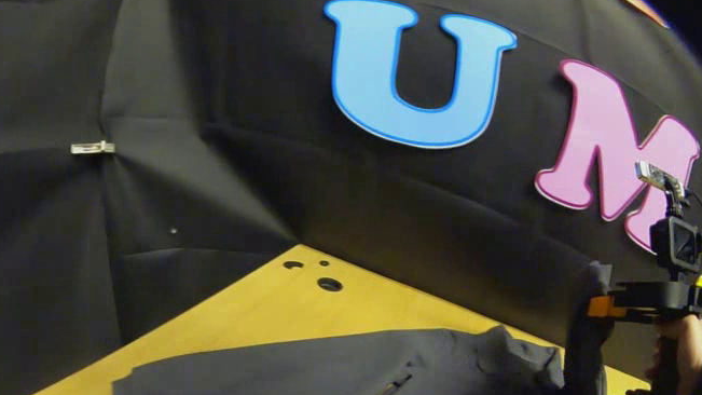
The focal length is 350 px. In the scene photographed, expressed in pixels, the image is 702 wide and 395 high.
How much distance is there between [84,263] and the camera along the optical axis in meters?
0.572

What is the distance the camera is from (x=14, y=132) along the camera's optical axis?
414 mm

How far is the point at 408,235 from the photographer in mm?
711

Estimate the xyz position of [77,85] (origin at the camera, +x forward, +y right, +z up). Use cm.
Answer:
(52.4, -52.6, 31.0)

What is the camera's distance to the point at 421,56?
579 mm

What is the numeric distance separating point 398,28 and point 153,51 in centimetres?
54.2

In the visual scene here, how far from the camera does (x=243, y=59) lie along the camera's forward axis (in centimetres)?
68.6

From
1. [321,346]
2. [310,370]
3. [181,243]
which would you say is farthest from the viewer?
[181,243]

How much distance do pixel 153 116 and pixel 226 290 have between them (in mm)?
491

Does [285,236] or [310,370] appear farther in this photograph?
[285,236]

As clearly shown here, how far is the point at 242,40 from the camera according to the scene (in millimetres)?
671

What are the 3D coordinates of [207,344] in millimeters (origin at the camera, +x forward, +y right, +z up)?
(412, -196, -234)

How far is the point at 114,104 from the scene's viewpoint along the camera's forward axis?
0.615 metres

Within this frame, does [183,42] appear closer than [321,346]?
No

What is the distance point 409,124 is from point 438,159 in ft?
0.282

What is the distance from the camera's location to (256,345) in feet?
1.412

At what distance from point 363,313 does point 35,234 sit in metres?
0.688

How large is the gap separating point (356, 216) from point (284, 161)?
0.205m

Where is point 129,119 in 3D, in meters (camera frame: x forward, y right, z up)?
(0.649, -0.471, 0.229)

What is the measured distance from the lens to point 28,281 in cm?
45.2

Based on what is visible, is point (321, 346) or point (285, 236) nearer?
point (321, 346)

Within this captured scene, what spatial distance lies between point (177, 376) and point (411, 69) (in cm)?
65.8

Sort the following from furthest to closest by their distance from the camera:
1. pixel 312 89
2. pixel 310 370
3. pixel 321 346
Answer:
pixel 312 89, pixel 321 346, pixel 310 370
